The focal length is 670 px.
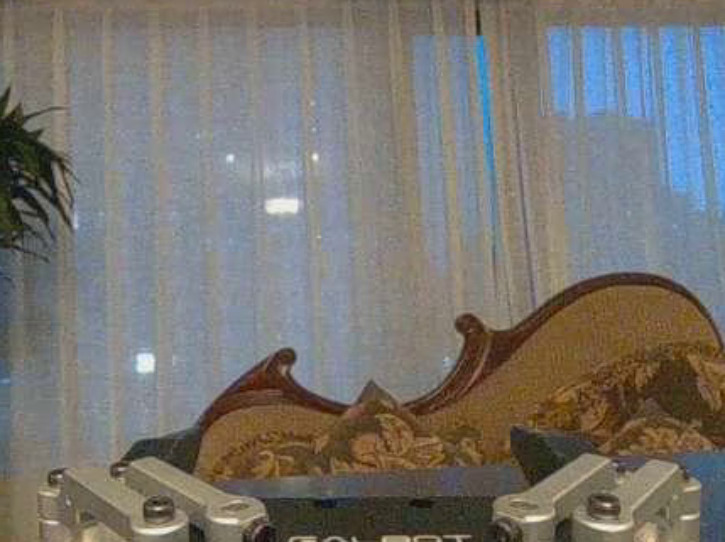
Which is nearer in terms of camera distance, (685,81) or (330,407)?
(330,407)

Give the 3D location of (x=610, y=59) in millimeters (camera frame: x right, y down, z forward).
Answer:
(1061, -905, 2929)

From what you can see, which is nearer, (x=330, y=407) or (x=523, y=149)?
(x=330, y=407)

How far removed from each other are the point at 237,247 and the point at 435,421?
1117 mm

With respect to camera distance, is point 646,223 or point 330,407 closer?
point 330,407

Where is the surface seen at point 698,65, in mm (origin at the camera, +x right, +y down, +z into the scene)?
(1453, -893, 2977)

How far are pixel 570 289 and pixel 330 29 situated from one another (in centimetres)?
143.4

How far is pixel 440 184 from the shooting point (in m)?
2.753

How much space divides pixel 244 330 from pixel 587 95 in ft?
5.741

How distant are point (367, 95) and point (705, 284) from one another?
5.323 feet

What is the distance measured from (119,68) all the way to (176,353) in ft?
3.777

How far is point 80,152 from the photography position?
2.538 metres

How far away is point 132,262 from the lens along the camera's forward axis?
255.5 centimetres

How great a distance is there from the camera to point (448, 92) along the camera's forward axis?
2781 millimetres

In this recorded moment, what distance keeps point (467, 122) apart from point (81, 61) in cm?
156.2

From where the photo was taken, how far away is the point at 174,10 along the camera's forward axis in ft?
8.662

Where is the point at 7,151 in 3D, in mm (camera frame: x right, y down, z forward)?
(-966, -328, 1761)

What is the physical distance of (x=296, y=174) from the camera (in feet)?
8.807

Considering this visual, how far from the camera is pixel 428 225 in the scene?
9.006 ft

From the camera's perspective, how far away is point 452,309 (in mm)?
2713

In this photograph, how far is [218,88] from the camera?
8.696 ft
